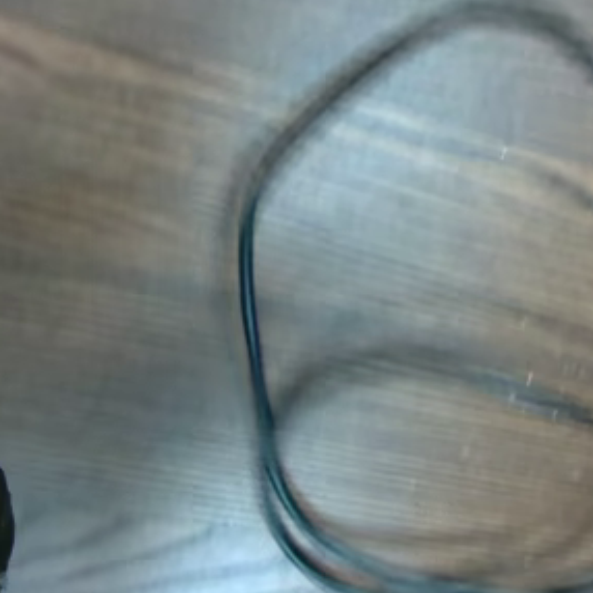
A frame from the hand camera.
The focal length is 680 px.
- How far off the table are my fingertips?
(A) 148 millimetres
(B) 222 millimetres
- A
